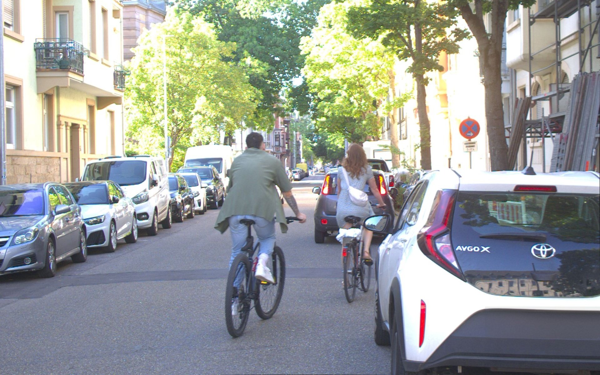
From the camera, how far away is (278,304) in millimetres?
10743

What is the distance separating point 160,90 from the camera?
213 feet

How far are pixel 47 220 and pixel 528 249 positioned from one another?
36.3 ft

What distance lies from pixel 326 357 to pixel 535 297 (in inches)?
112

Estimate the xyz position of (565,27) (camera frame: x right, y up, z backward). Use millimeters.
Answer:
(7103, 4116, -28460)

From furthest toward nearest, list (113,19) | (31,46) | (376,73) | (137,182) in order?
(376,73)
(113,19)
(31,46)
(137,182)

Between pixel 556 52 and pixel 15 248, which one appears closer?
pixel 15 248

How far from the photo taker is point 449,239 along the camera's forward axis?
21.1ft

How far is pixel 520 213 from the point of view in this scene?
636cm

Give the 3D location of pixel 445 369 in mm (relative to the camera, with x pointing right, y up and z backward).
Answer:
(854, -1069, -6212)

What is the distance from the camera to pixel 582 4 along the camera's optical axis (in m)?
24.2

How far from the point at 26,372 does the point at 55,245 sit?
7.52 meters

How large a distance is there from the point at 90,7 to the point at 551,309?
99.0 ft

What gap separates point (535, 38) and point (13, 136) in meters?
14.1

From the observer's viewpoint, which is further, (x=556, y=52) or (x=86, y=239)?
(x=556, y=52)

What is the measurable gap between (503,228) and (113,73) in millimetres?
32492

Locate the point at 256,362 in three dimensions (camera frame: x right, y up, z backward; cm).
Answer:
(-33, -140, -844)

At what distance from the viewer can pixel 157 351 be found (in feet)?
29.7

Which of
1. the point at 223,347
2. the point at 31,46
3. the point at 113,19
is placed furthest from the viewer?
the point at 113,19

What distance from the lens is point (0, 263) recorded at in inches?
597

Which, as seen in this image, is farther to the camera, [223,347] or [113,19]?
[113,19]

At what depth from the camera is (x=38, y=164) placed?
1239 inches

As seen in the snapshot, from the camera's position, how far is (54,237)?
15.7m
